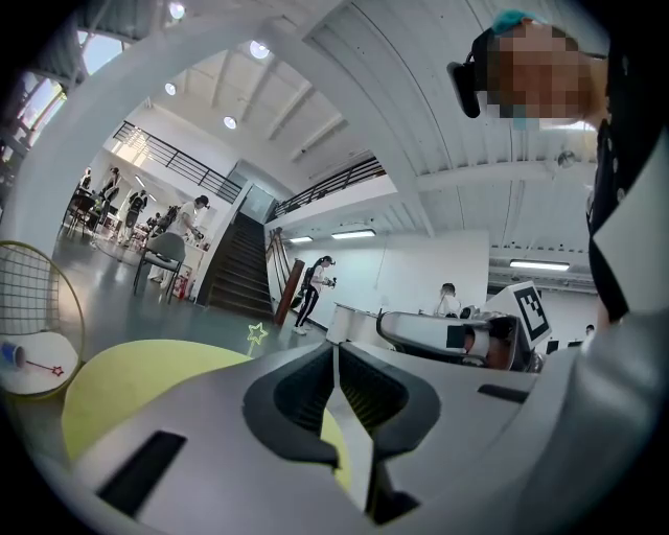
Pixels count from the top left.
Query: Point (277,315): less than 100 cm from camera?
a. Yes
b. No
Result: b. No
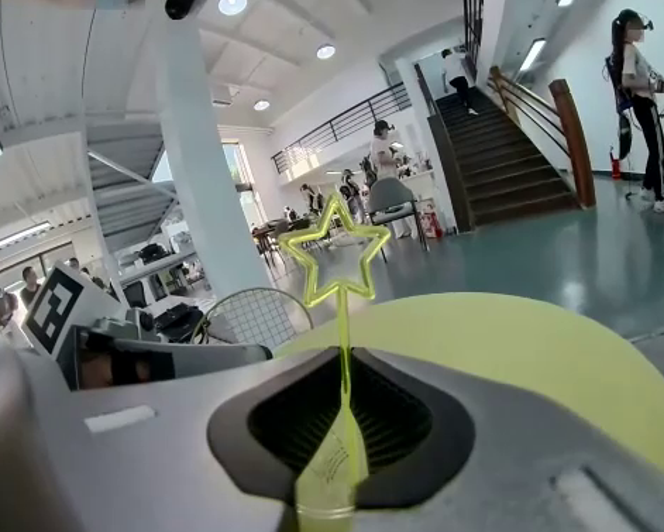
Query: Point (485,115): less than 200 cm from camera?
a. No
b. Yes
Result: a. No
